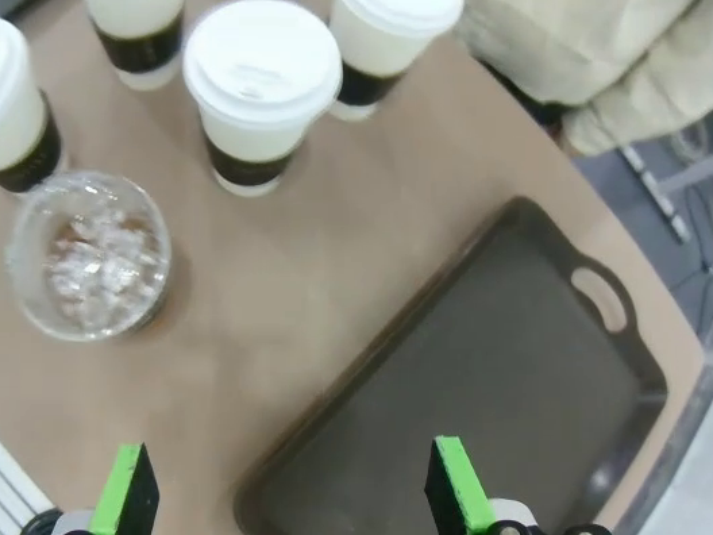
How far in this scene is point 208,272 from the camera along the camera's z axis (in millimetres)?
383

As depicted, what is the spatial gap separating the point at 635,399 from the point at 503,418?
0.596 feet

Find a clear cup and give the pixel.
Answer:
(89, 269)

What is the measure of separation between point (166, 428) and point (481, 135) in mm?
400

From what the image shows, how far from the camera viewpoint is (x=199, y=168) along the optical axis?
15.62 inches

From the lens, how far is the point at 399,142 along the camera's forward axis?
0.450 meters

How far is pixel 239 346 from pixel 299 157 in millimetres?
170

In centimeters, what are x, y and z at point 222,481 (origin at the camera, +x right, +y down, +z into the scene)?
(-10.7, 16.9, 35.3)

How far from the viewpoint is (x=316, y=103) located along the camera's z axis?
0.842 ft

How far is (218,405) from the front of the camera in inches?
14.34

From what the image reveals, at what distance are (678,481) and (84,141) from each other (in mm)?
2117

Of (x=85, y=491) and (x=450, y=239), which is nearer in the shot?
(x=85, y=491)

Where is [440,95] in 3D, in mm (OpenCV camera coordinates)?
(86, -176, 474)

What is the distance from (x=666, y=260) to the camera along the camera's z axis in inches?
68.99

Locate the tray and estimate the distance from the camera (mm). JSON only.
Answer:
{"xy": [480, 397], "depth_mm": 419}

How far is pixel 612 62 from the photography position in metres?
0.467

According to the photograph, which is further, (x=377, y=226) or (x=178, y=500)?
(x=377, y=226)

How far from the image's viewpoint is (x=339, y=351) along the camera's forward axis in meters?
0.398

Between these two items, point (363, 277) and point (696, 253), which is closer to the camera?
point (363, 277)
